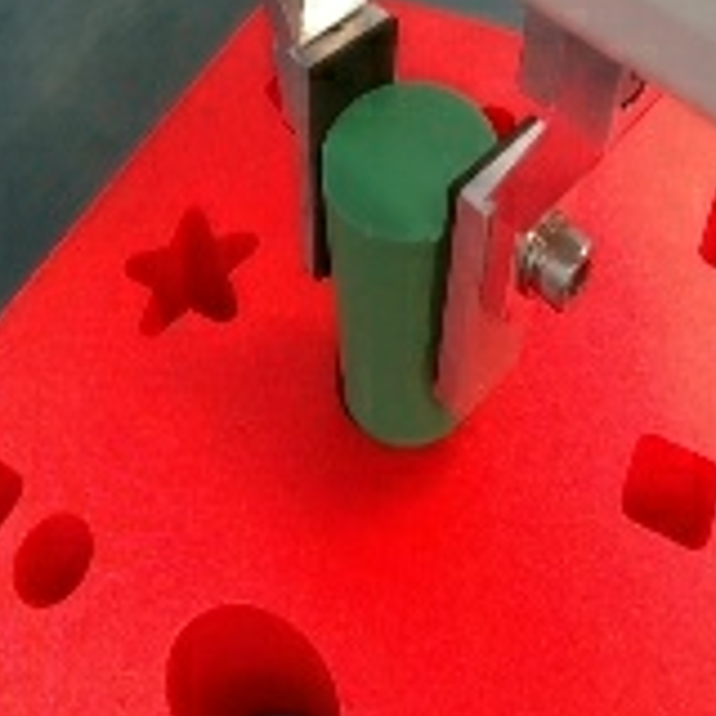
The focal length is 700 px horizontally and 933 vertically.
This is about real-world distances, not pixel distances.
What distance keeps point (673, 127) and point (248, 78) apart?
0.133 meters

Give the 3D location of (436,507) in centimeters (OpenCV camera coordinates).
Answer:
(1.7, 2.5, 15.2)

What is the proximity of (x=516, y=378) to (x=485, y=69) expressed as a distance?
95 millimetres

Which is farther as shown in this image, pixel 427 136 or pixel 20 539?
pixel 20 539

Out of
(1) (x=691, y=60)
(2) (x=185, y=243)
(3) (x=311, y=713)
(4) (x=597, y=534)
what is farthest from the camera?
(2) (x=185, y=243)

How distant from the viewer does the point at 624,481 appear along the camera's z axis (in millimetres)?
151

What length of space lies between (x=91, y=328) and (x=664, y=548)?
5.74 inches

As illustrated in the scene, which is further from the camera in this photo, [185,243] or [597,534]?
[185,243]

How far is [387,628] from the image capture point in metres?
0.139

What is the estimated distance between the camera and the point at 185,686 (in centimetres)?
14.6

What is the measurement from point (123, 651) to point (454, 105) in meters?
0.105

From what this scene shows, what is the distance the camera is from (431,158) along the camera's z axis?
0.420ft

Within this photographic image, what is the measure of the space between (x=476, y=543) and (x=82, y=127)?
0.673 ft

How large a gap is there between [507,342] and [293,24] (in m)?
0.058

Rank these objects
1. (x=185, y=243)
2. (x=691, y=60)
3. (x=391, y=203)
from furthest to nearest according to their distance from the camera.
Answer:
1. (x=185, y=243)
2. (x=391, y=203)
3. (x=691, y=60)

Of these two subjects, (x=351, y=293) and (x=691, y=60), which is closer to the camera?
(x=691, y=60)

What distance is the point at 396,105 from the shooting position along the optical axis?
0.135m

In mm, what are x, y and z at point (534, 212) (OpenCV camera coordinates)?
(26, -16, 107)

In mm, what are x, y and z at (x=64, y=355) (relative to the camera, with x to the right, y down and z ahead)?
(-77, 0, 184)

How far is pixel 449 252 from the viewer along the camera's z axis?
124 millimetres

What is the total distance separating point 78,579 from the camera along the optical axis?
16.6 cm

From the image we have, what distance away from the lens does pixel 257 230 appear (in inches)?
7.91

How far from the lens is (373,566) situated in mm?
146
